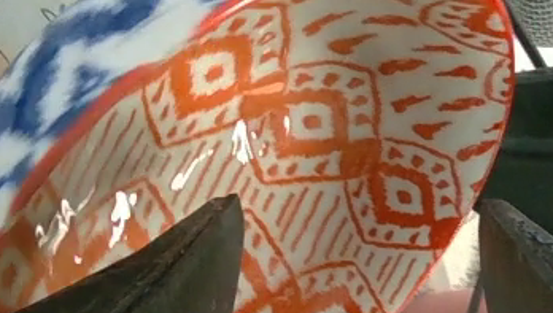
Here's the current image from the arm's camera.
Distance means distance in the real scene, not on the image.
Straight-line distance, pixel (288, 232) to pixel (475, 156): 52 mm.
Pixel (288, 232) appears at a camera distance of 177 mm.
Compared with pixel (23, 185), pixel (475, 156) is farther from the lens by 72 mm.
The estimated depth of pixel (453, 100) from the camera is 152 mm.
